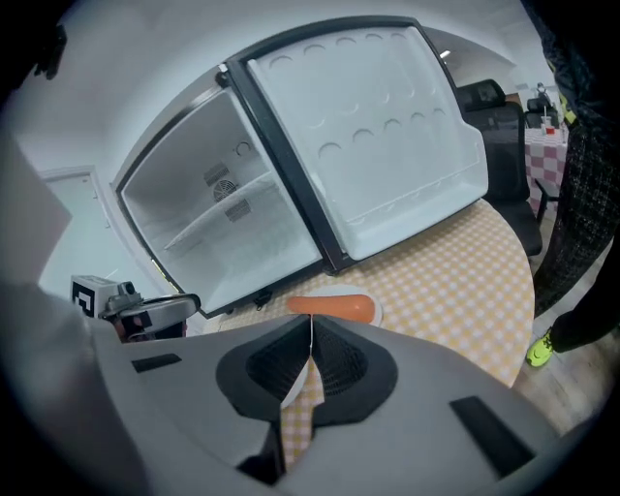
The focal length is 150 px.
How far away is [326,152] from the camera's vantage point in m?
0.205

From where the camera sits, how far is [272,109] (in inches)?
6.85

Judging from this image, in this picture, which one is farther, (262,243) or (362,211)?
(262,243)

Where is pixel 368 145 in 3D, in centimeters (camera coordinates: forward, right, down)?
(20.3, 9.4, -15.9)

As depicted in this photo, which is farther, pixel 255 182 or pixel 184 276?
pixel 184 276

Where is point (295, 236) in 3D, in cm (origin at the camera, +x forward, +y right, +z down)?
(50.2, -5.0, -2.3)

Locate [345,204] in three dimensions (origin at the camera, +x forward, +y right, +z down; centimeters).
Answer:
(21.9, 5.4, -6.0)

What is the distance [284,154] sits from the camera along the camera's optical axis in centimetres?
20.2

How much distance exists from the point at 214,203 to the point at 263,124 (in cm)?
37.8

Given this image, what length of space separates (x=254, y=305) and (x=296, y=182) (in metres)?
0.358

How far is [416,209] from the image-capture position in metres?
0.217

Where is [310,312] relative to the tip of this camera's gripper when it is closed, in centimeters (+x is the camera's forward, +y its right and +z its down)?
(12.9, 0.7, 6.5)

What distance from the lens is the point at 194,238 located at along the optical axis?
433mm

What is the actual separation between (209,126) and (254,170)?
0.189 meters

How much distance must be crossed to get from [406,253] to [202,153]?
0.616 m

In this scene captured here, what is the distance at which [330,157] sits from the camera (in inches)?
8.18

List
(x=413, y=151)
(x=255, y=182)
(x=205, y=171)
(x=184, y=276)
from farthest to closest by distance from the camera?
(x=205, y=171) → (x=184, y=276) → (x=255, y=182) → (x=413, y=151)

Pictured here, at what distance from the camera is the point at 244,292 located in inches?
14.11

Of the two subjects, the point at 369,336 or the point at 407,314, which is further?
the point at 407,314

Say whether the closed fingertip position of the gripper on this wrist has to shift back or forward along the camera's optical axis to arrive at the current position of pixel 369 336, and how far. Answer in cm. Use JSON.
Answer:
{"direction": "back", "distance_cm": 4.2}

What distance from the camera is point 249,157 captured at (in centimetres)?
41.2

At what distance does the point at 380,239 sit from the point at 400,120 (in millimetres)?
214

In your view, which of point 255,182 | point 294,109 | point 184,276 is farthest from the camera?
point 184,276

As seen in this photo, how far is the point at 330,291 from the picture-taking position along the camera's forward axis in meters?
0.297

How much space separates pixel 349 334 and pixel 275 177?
11.08 inches

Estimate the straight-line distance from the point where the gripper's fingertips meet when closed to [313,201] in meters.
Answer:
0.178

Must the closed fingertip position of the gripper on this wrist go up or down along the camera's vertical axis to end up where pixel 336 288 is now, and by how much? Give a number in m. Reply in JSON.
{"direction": "down", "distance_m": 0.041}
